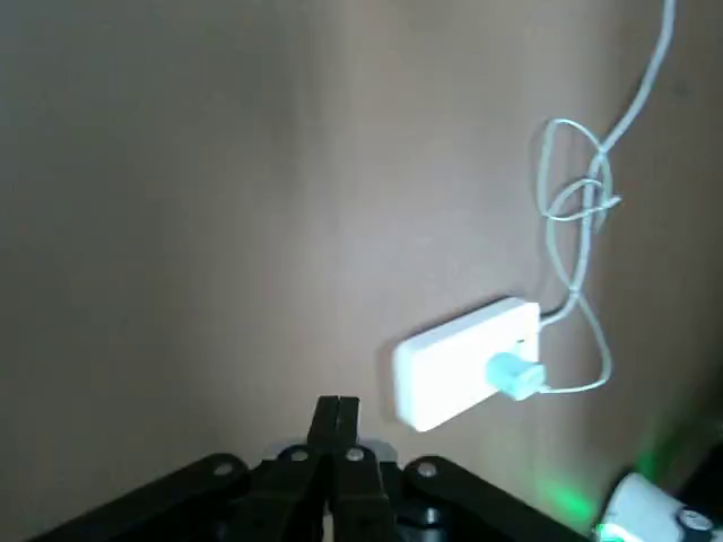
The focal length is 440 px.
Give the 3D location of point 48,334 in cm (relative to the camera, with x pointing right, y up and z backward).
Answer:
(-18.1, -3.3, -24.8)

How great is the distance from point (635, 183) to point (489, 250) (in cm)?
32.0

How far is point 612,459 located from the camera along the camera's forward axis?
2.524 ft

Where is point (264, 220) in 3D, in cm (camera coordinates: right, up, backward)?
(-7.0, 4.0, -31.2)

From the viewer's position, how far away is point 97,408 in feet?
0.888

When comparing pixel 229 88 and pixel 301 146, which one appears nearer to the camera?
pixel 229 88

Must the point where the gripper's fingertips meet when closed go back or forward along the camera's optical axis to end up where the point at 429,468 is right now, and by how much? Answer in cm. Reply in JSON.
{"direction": "back", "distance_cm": 5.4}

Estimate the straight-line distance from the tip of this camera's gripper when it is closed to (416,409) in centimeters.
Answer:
26.9

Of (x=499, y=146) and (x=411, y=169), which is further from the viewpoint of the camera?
(x=499, y=146)

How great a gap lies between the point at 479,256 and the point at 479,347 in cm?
9.3

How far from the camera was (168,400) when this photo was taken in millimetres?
296

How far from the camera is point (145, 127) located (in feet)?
0.845

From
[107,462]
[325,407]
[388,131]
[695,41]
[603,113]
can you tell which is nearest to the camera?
[325,407]

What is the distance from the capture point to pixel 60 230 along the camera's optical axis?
24.3 centimetres

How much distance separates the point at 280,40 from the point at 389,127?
0.351 ft

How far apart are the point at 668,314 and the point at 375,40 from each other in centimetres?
75.4

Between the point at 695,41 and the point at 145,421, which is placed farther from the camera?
the point at 695,41

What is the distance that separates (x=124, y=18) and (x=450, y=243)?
0.306m

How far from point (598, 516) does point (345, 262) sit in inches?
29.61

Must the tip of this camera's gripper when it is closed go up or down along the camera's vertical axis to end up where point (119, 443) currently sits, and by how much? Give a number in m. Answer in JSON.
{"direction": "down", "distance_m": 0.057}

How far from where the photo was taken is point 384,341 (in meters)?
0.401

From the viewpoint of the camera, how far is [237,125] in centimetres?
28.8

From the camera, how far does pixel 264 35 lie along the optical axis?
288 millimetres

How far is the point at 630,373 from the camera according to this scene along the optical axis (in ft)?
2.441

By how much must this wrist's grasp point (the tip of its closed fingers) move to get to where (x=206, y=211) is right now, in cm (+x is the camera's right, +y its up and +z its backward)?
(-9.5, 9.4, -13.1)

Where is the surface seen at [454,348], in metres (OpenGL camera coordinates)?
(0.087, -0.068, -0.417)

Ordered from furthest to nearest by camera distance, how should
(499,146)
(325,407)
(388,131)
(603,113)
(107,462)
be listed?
(603,113) > (499,146) > (388,131) > (107,462) > (325,407)
